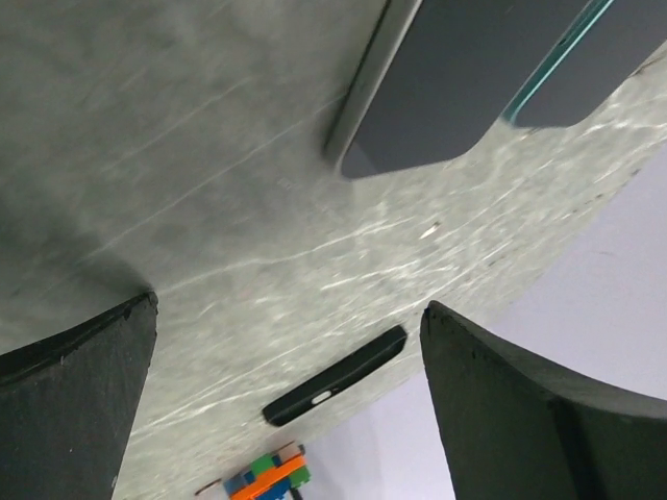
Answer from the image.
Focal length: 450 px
The scene depth at pixel 417,232 is 9.6 in.
Seen from the camera, of pixel 542,435 and pixel 351,140 the further one is pixel 351,140.
The distance from the camera to pixel 496,107 comes out to 6.5 in.
Of the pair pixel 172,231 and pixel 392,396, the one farther out is pixel 392,396.
